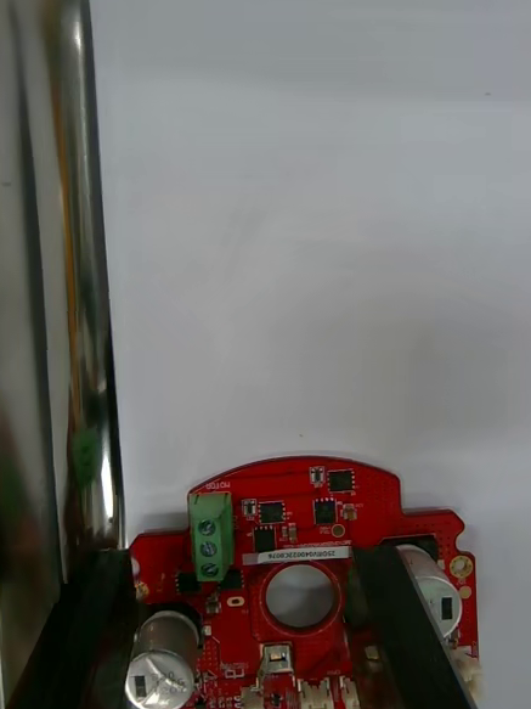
How far apart are the round red circuit board seen at (298, 533) and point (476, 243) in real space, point to point? I need it in cm. No need to be exact.

8

How far apart are point (178, 411) and point (345, 191) in real space, point to point? I need it in cm. No need to be exact.

7

How far apart are point (344, 640) and point (340, 406) in real space, point to point? I need it in cm. No need to be exact.

6

How far apart are point (509, 364) and point (339, 551) in real space, point to point? I need it in cm. No need to be exact.

6

Guess how far point (344, 640) is from the lens. I need it in cm. No need to be exact.

13

Please report the distance between the lens and point (476, 243). I need it in cm. No need to be exact.

11

Compute the depth of the round red circuit board seen at (298, 533) in camera coordinates. I need it in cm. No need to be exact.

12

i need the depth for point (178, 411)
I need it in cm. No need to be exact.

12

